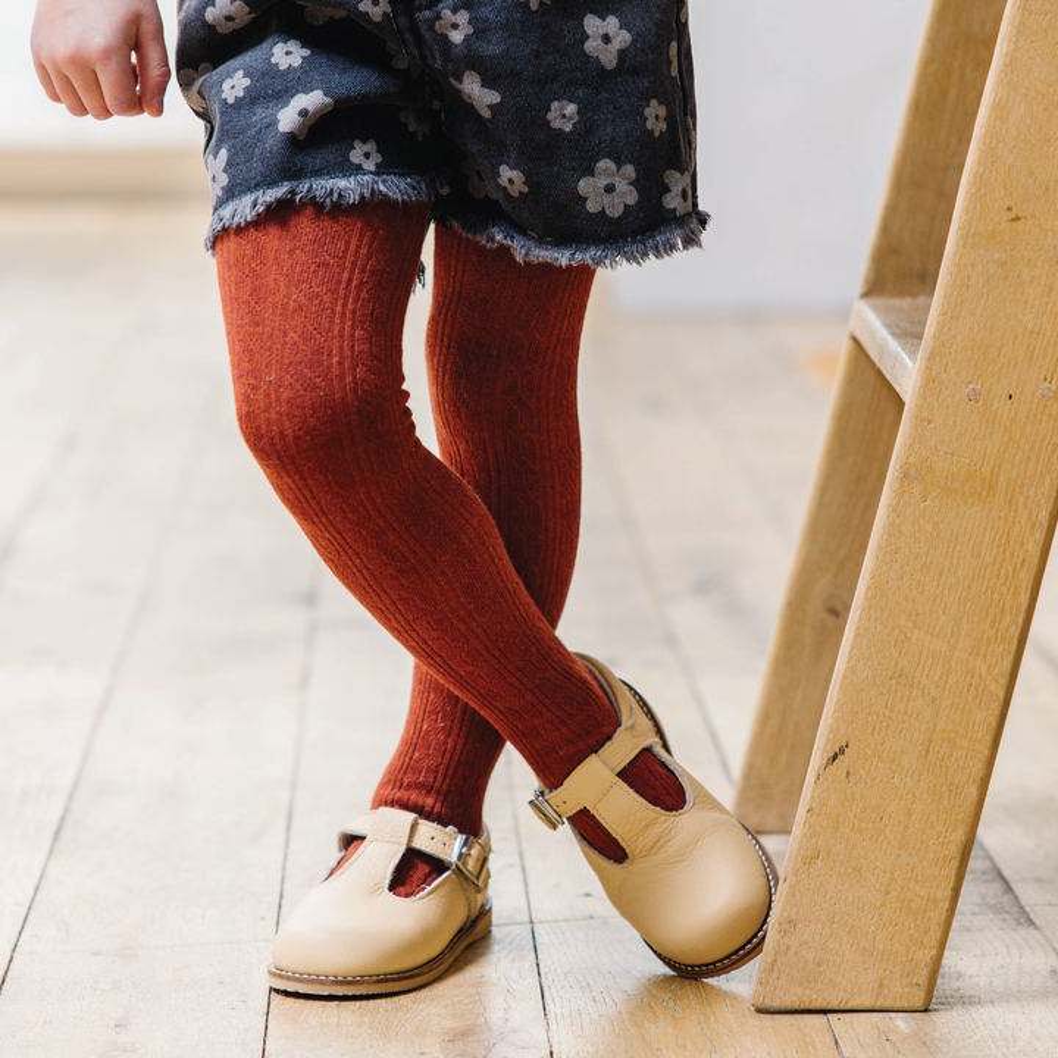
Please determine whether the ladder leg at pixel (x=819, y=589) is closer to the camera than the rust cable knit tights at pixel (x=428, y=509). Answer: Nope.
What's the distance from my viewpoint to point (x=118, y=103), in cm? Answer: 77.6 centimetres.
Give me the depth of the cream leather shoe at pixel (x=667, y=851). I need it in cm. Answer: 84.2 centimetres.
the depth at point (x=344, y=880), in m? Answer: 0.855 metres.
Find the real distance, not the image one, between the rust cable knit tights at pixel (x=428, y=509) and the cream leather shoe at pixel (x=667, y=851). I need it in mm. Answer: 190 millimetres.
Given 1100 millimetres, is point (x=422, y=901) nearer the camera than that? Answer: Yep.
